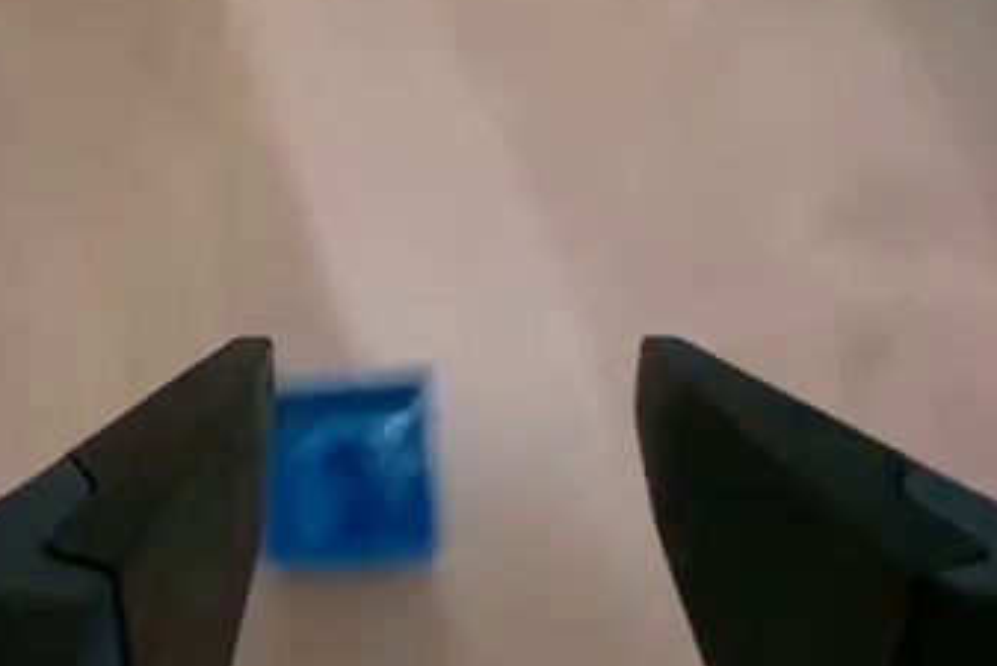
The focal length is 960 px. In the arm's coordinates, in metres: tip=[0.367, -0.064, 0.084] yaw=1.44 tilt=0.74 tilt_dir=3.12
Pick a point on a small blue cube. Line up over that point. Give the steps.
Small blue cube: pixel (359, 469)
Where the gripper would land: (467, 463)
Error right in the image ≈ -0.020 m
Error up in the image ≈ -0.004 m
Image right, in the arm's axes = (cos(yaw), sin(yaw)) = (cos(1.44), sin(1.44)) = (0.130, 0.991)
Image up, in the arm's axes = (-sin(yaw), cos(yaw)) = (-0.991, 0.130)
Move = error right × image right + error up × image up = -0.020 × (0.130, 0.991) + (-0.004) × (-0.991, 0.130) = (0.001, -0.020) m
Target = tip + move = (0.367, -0.064) + (0.001, -0.020) = (0.368, -0.084) m
Length of the move = √(0.001² + (-0.020)²) = 0.02002 m
Lined up already (within 0.02 m)? 0.02002 ≥ 0.02, so no
